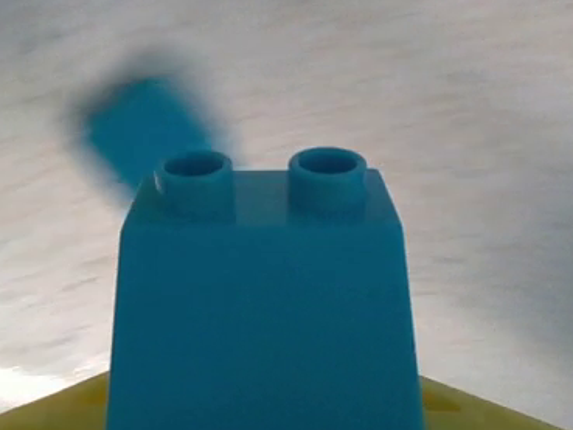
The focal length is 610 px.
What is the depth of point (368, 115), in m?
0.218
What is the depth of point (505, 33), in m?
0.235
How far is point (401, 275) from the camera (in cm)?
6.4
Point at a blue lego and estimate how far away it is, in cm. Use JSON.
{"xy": [266, 277], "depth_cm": 6.3}
